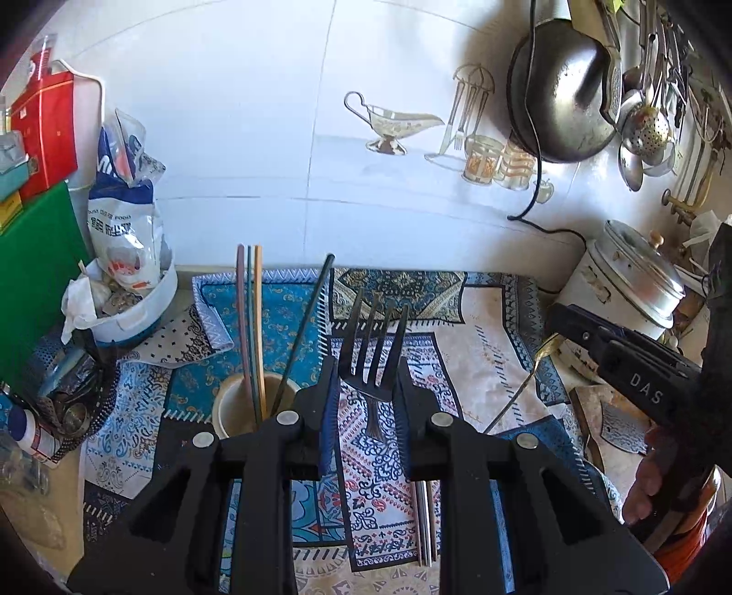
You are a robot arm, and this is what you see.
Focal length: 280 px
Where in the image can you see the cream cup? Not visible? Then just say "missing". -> [228, 404]
